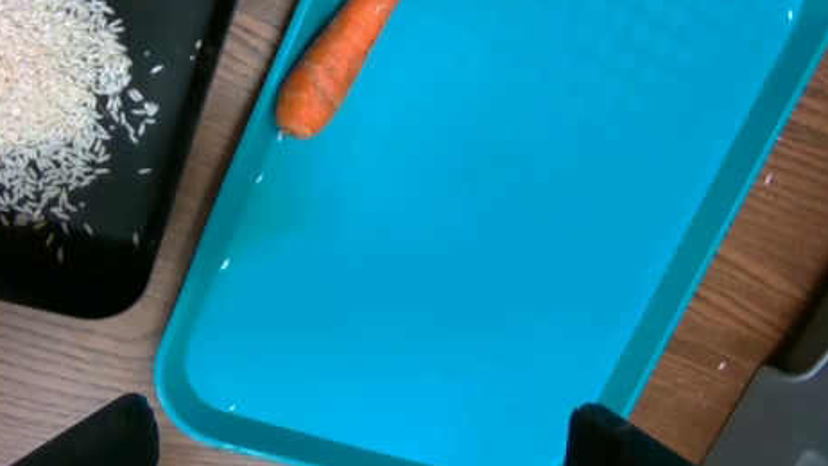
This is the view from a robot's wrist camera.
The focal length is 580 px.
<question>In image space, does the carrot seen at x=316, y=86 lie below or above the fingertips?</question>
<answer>Above.</answer>
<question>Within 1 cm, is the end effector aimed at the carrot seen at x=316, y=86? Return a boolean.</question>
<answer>False</answer>
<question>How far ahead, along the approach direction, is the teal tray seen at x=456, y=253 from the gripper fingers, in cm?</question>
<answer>23.3 cm.</answer>
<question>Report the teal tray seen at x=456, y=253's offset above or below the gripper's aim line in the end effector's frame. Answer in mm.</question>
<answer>Down 99 mm.</answer>
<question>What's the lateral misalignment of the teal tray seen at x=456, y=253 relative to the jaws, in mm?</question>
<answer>Right 55 mm.</answer>
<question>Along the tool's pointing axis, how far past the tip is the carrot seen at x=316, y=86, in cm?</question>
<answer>20.5 cm.</answer>
